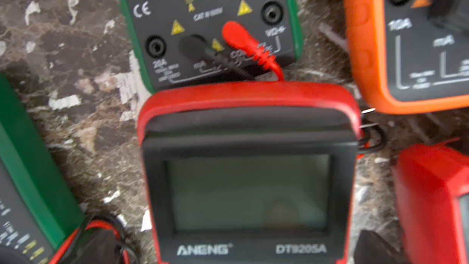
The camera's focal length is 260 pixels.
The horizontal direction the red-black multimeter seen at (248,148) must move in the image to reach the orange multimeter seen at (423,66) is right.
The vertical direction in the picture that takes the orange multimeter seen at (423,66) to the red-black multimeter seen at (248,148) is down.
